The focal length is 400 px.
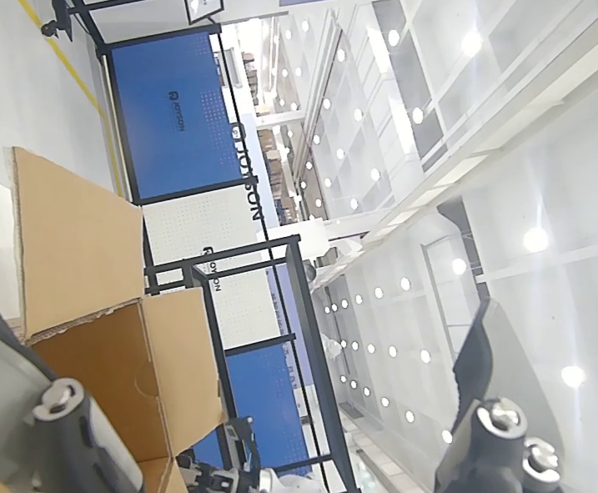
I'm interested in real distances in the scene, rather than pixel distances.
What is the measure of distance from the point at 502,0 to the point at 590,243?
271.9 centimetres

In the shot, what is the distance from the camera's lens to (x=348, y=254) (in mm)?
6478

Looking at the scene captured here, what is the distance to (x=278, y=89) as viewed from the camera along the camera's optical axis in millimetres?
5958

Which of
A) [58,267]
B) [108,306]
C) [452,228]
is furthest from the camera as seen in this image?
[452,228]

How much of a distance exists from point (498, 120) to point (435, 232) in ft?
6.070

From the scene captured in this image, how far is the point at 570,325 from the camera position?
428.9cm

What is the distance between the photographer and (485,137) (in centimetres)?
479.6

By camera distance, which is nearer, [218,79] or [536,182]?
[218,79]

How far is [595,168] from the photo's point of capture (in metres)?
4.251

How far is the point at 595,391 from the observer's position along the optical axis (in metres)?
4.040

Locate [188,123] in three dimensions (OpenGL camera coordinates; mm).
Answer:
(-953, 1049, -3496)

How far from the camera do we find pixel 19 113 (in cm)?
186.5

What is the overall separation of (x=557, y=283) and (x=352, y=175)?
315.1 centimetres

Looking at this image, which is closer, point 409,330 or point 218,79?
point 218,79

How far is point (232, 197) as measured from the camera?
3429mm

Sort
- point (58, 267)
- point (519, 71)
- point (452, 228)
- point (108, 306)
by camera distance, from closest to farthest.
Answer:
point (58, 267)
point (108, 306)
point (519, 71)
point (452, 228)

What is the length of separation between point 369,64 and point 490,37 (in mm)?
1567

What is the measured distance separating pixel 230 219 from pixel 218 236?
17.3cm

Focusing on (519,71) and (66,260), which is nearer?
(66,260)

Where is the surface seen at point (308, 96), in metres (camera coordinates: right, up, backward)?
(0.129, 2.154, -5.971)

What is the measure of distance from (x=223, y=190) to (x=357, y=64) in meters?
3.532

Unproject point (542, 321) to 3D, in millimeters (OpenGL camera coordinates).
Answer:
(2809, -858, -4558)

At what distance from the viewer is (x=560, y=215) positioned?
4.484 m
